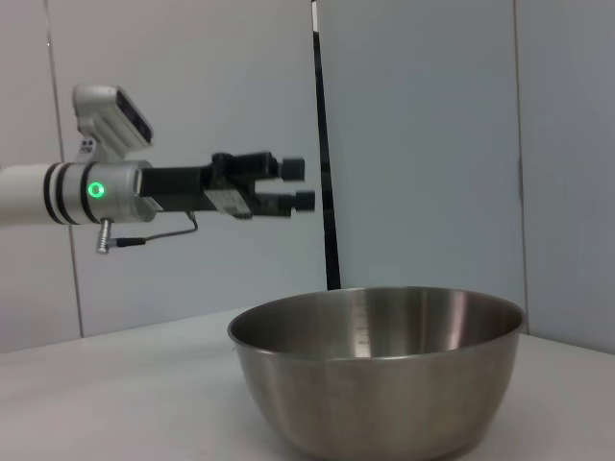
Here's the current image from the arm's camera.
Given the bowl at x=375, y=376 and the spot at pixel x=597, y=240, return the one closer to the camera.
the bowl at x=375, y=376

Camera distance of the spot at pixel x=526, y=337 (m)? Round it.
Roughly 0.69 metres.

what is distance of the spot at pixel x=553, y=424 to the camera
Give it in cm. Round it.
I'd say 46 centimetres.

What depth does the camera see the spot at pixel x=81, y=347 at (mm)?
It's roughly 766 millimetres from the lens.

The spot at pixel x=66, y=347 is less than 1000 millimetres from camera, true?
Yes.

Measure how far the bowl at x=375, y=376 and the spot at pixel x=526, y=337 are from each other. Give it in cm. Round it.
Just about 40 centimetres.

